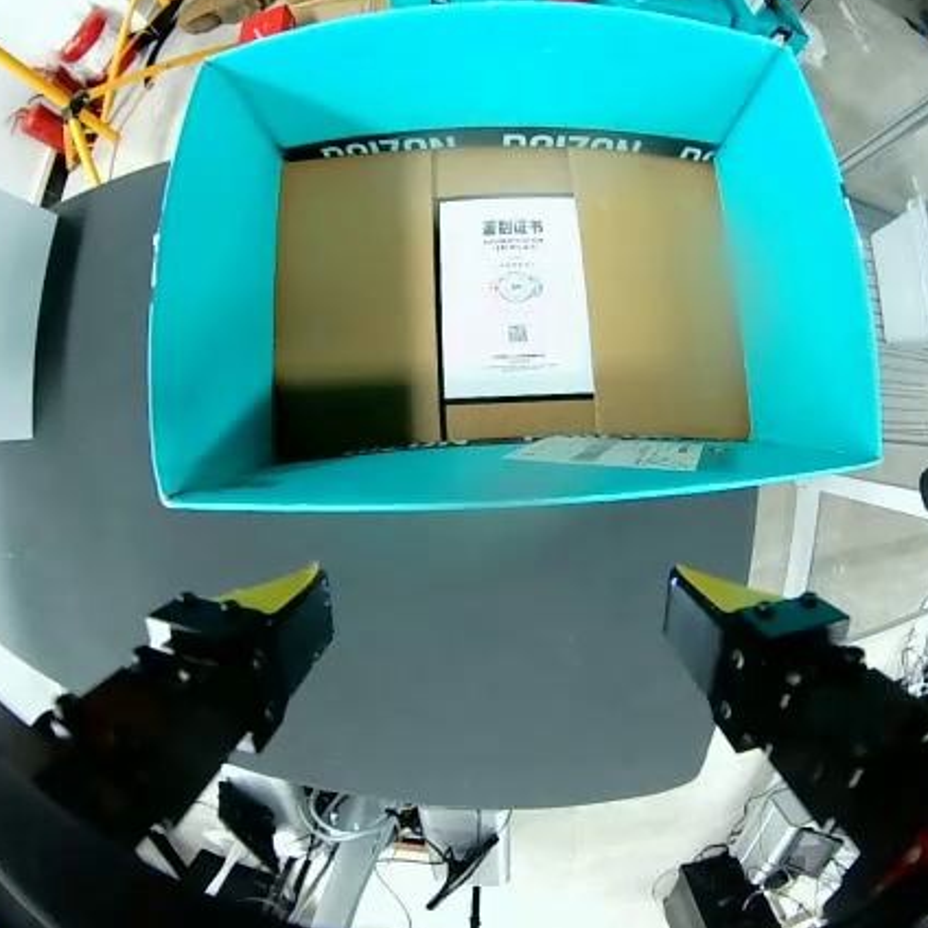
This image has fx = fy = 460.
[request] Before the grasp: does the white printed sheet at (508, 292) fit within a 20cm grip aperture?
(A) No
(B) Yes
[reply] (B)
[request] What depth does the camera see the white printed sheet at (508, 292) at?
(A) 18cm
(B) 5cm
(C) 35cm
(D) 9cm
[reply] (C)
